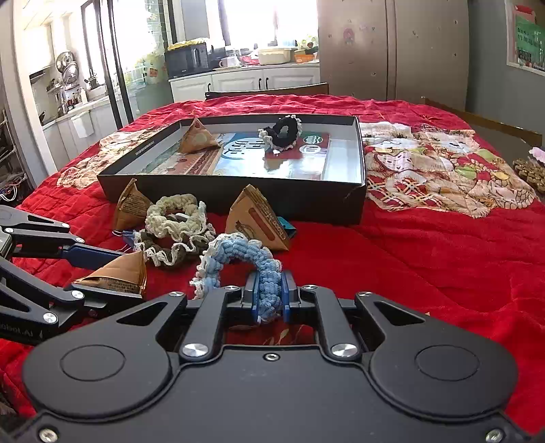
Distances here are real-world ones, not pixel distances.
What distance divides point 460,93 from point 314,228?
1525 mm

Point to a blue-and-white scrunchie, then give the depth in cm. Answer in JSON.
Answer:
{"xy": [245, 252], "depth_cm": 14.9}

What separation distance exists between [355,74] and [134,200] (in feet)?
4.583

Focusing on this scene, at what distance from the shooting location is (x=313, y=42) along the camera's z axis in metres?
1.620

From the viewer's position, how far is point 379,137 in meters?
0.378

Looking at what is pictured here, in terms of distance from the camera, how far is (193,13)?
5.936 feet

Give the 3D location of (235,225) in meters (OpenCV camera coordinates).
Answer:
(-0.027, 0.008, 0.191)

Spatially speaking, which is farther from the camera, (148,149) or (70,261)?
(148,149)

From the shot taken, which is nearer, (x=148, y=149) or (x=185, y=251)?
(x=185, y=251)

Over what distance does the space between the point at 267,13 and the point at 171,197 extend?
2.359 meters

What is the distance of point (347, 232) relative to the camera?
0.210 metres

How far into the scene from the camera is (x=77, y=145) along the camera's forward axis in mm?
2519

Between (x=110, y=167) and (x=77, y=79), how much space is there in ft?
13.300

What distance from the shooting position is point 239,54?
6.118 ft

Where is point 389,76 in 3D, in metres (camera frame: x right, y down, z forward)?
(0.663, -0.775, 1.159)

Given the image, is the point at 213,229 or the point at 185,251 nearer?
the point at 185,251

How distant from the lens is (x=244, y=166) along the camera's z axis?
0.319m

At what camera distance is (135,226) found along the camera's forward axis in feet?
0.797
